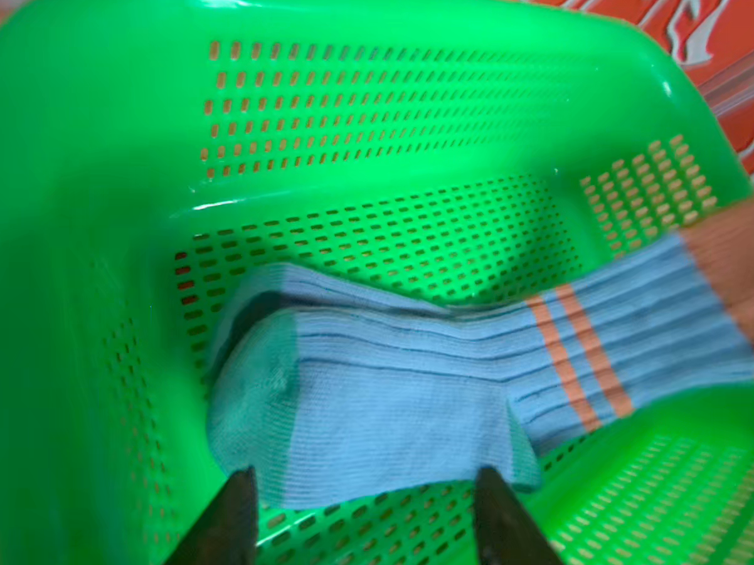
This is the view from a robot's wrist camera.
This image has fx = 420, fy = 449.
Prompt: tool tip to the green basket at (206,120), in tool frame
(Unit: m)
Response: 0.057 to the left, 0.057 up, 0.102 forward

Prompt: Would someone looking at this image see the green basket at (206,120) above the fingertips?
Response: yes

